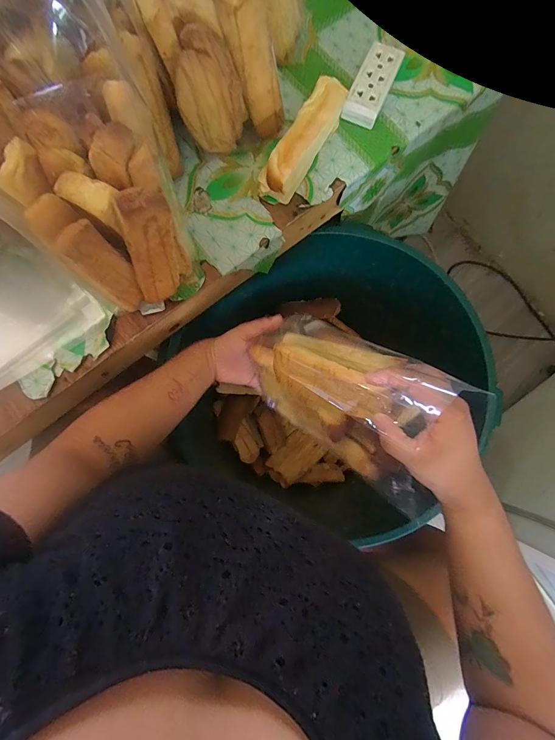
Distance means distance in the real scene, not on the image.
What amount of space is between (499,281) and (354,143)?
86.1 cm

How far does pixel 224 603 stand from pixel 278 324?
0.948ft

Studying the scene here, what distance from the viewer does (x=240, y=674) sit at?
0.534 feet

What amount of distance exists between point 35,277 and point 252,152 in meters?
0.296

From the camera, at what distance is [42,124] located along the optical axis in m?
0.268

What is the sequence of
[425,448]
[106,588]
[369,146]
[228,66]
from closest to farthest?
[106,588] < [425,448] < [228,66] < [369,146]

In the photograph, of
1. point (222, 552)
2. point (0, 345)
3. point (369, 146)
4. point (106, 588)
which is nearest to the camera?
point (106, 588)

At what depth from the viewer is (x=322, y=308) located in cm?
71.3

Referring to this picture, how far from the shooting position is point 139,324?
39.1 centimetres

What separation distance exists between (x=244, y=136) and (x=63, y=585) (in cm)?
47.2

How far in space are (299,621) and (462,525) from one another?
161 mm

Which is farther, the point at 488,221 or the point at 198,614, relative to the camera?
the point at 488,221

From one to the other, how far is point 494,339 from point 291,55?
931 mm

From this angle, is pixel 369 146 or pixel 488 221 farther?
pixel 488 221

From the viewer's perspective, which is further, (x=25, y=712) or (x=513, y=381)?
(x=513, y=381)

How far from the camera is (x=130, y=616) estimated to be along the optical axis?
0.535 ft

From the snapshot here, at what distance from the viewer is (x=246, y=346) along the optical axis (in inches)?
16.85

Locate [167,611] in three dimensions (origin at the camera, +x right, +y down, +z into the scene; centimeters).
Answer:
(-5.4, 11.8, 17.1)

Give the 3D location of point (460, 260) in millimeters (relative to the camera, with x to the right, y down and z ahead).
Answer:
(580, -345, 1103)

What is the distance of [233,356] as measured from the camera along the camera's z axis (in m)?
0.433

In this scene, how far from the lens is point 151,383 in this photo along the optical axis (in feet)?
1.274

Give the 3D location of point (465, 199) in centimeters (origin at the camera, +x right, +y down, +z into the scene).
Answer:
(53.9, -48.8, 100.3)

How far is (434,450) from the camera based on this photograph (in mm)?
267
